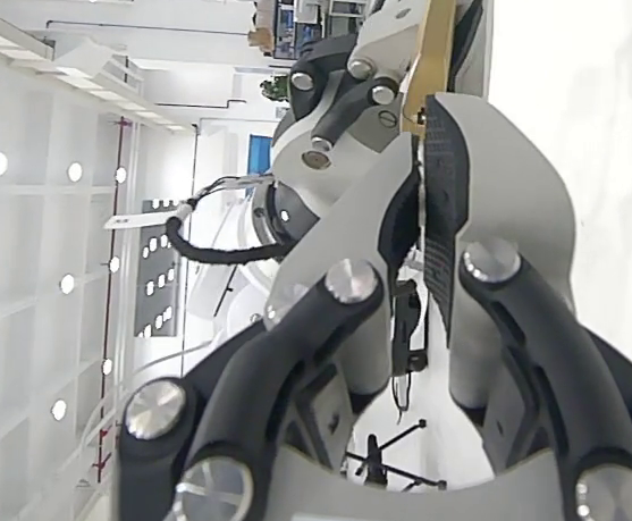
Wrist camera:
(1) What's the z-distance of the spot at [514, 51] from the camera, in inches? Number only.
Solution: 18.4
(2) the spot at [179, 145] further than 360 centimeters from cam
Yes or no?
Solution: Yes.
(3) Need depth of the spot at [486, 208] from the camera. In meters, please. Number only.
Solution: 0.093
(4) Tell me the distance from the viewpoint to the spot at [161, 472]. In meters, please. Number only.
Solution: 0.076
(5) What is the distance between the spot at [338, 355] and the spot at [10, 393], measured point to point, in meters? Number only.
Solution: 6.061
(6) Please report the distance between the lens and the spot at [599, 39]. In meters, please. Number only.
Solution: 0.326
